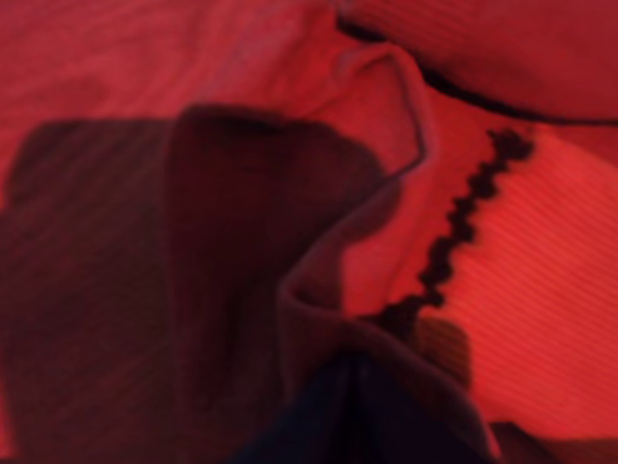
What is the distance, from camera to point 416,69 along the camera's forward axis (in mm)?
143

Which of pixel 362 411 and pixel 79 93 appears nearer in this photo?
pixel 362 411

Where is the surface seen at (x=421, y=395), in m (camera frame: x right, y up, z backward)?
(0.024, -0.035, -0.118)

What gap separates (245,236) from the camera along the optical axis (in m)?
0.13

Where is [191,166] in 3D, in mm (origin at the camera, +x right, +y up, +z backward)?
(-26, 15, -128)

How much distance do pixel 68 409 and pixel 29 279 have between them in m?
0.03

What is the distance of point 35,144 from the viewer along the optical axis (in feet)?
0.47

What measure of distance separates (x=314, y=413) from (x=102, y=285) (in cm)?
6.6

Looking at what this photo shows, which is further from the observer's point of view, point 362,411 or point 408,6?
point 408,6

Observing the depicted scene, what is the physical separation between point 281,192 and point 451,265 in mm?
44

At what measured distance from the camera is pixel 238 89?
127mm

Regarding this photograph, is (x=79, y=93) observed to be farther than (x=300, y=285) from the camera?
Yes

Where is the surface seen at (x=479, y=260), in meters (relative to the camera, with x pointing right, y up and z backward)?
(0.039, -0.006, -0.128)

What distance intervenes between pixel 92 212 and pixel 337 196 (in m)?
0.06

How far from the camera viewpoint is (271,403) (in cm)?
12.1

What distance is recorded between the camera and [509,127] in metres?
0.15

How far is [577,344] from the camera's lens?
12.7 cm

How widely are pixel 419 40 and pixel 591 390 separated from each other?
0.299ft

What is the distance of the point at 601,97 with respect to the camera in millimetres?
144

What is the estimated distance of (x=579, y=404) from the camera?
125 millimetres

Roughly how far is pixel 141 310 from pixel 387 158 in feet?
0.23
